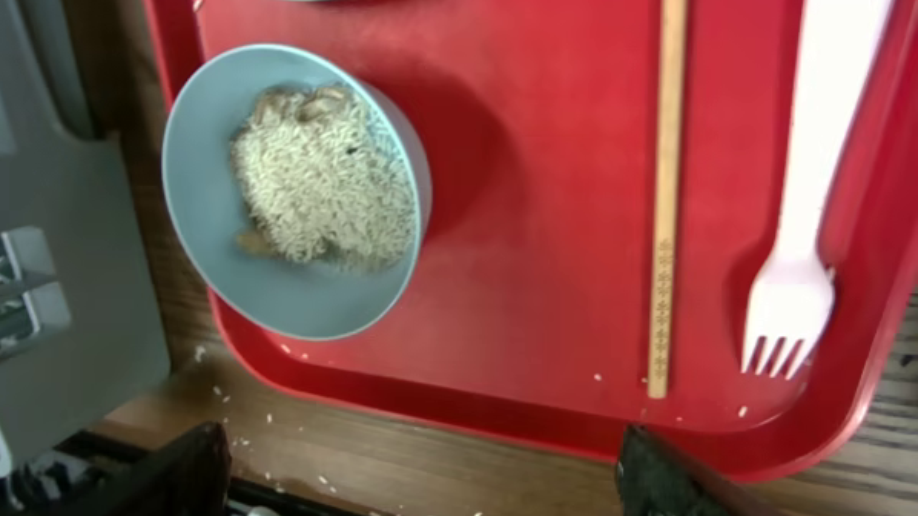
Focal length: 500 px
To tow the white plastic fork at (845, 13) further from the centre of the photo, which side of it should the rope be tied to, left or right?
right
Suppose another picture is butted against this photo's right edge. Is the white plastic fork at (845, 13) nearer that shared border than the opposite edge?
yes
